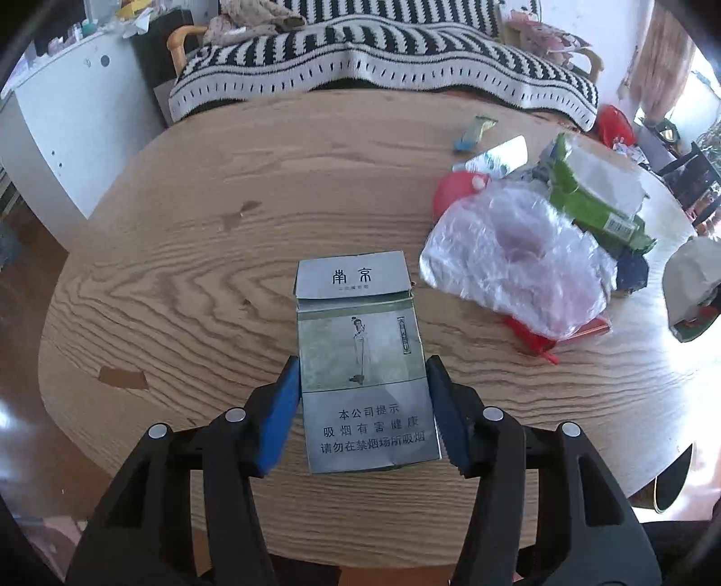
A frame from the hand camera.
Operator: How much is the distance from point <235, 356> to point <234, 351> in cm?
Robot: 0.4 centimetres
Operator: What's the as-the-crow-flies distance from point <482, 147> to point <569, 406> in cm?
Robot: 28.1 centimetres
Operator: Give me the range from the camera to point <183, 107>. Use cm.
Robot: 63.2 centimetres
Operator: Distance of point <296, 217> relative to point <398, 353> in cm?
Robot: 15.2 centimetres
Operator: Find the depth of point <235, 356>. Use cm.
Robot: 16.1 centimetres
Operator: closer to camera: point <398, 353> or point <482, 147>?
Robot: point <398, 353>
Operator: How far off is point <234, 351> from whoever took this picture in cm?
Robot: 16.2 centimetres
